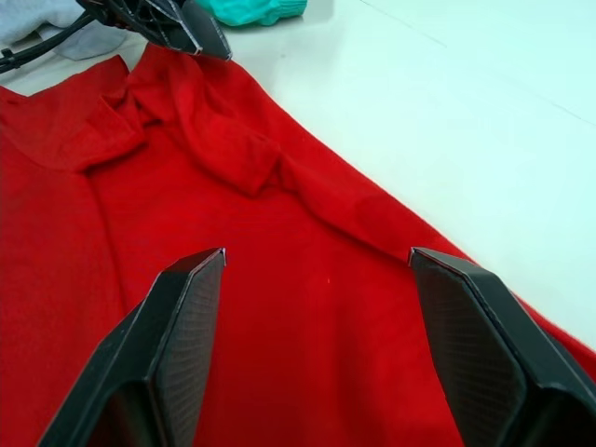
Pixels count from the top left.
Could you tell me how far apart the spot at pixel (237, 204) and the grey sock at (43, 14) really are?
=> 29.4cm.
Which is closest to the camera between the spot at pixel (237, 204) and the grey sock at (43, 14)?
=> The spot at pixel (237, 204).
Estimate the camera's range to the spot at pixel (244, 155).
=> 22.7cm.
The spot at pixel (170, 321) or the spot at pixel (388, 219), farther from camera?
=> The spot at pixel (388, 219).
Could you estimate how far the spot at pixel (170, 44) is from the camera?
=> 23.8cm.
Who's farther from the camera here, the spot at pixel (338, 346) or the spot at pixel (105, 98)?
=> The spot at pixel (105, 98).
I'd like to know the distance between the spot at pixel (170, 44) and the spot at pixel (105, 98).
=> 6.6cm.
